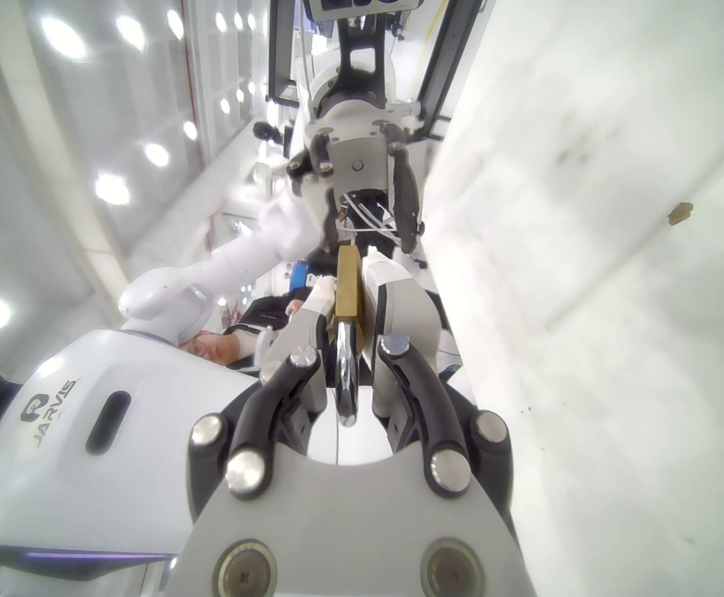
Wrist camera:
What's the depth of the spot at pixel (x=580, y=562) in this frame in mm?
164 mm
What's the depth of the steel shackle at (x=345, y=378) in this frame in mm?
92 mm
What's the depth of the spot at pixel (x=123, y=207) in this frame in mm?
3464 mm
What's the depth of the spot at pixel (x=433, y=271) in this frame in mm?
474 mm
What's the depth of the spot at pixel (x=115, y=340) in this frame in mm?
341 mm
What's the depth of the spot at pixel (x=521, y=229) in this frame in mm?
272 mm
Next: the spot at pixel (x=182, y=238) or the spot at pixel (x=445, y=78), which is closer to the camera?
the spot at pixel (x=445, y=78)
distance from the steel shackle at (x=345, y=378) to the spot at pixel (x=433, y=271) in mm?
409 mm
